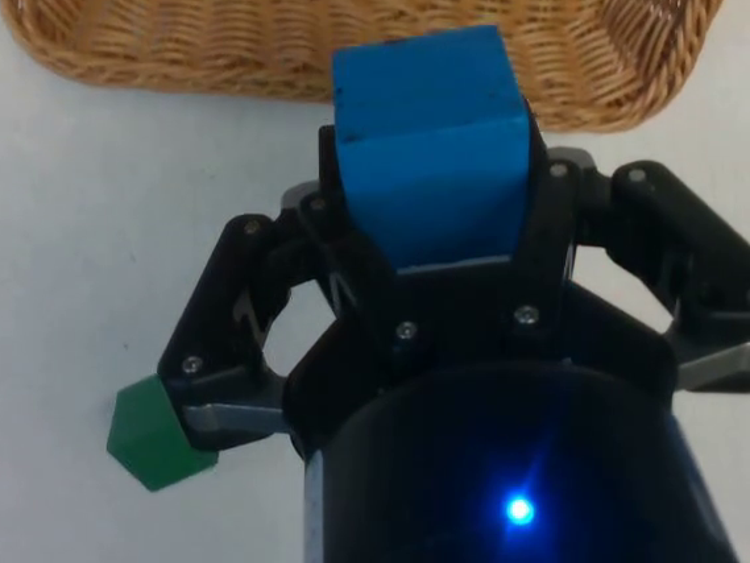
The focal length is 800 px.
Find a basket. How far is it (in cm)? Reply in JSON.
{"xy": [605, 12], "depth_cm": 37.9}
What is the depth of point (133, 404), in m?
0.505
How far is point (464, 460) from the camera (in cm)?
10.9
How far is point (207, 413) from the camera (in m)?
0.153
